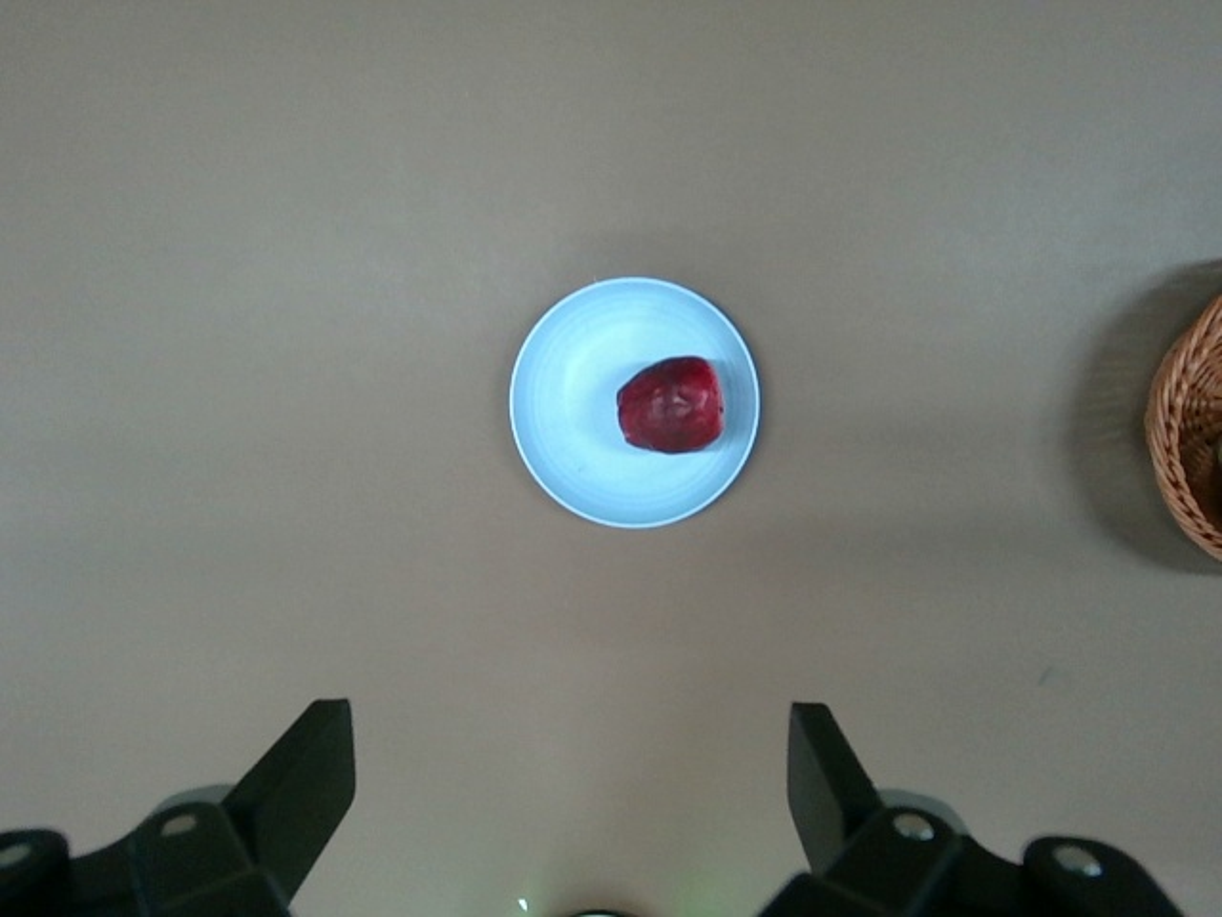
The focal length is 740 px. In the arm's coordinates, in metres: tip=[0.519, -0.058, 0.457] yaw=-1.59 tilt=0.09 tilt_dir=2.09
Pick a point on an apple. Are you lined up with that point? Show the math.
Apple: pixel (669, 402)
Going straight down, the gripper lands at: (648, 467)
Error right in the image ≈ 0.019 m
Error up in the image ≈ 0.057 m
Image right, in the arm's axes = (cos(yaw), sin(yaw)) = (cos(-1.59), sin(-1.59)) = (-0.019, -1.000)
Image up, in the arm's axes = (-sin(yaw), cos(yaw)) = (1.000, -0.019)
Move = error right × image right + error up × image up = 0.019 × (-0.019, -1.000) + 0.057 × (1.000, -0.019) = (0.057, -0.020) m
New position = tip + move = (0.519, -0.058) + (0.057, -0.020) = (0.576, -0.078) m
Length of the move = √(0.057² + (-0.020)²) = 0.060 m
Lined up (within 0.02 m)? 0.060 ≥ 0.02, so no
